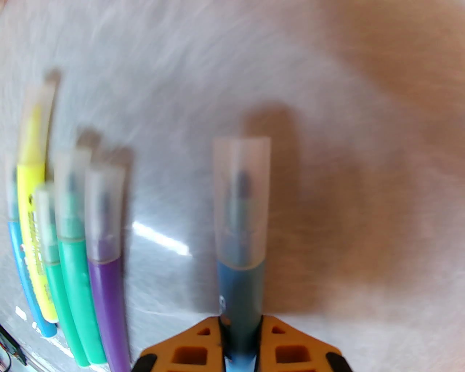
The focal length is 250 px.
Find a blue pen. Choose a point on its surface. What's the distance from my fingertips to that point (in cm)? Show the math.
Where the fingertips would meet: at (239, 320), depth ≈ 9.0 cm
Blue pen: at (241, 160), depth ≈ 6.9 cm
Forward = object depth - fingertip depth = 6.9 - 9.0 = -2.1 cm
Right of the fingertips ≈ 0.0 cm
Down from the fingertips ≈ -6.0 cm
Straight-line distance = sqrt(forward^2 + right^2 + down^2) = sqrt((-2.1)^2 + 0.0^2 + (-6.0)^2) = 6.4 cm
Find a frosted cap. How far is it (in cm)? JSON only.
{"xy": [104, 178], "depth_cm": 7.9}
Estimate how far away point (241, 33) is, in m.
0.07
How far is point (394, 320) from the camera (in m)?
0.10
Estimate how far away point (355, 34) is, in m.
0.06
